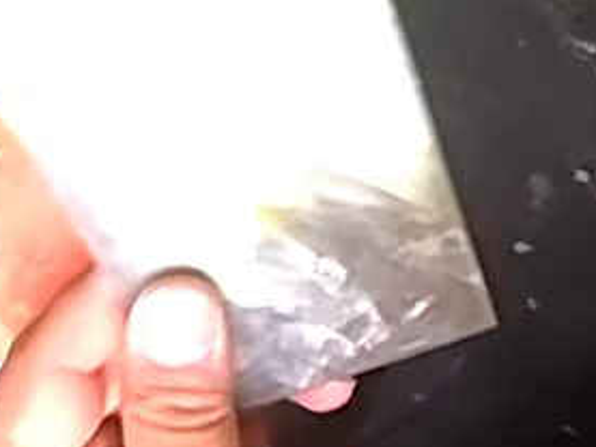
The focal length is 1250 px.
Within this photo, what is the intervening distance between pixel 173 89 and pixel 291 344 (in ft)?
0.248

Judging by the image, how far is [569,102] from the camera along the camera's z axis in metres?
0.479

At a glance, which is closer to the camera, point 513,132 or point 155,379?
point 155,379

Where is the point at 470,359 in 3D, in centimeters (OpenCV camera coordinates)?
(6.7, 5.4, 49.4)

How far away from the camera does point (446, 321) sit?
287mm

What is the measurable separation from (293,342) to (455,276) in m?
0.039

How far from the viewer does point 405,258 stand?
27.3cm

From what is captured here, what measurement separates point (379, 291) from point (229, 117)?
0.060m

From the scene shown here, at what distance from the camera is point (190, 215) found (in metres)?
0.257

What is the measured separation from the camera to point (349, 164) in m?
0.255

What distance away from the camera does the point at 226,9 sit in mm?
225

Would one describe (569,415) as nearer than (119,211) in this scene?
No

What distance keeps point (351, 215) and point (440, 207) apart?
1.9cm

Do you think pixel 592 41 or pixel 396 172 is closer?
pixel 396 172

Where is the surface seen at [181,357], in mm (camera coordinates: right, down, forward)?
(-25, 29, 264)

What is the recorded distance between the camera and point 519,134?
0.477 metres

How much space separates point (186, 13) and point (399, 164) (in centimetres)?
5.8

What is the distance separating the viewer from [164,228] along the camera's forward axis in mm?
258

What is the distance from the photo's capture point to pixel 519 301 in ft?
1.589

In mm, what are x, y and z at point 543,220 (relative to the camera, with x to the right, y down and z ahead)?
(92, -1, 480)

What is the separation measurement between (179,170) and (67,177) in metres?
0.022
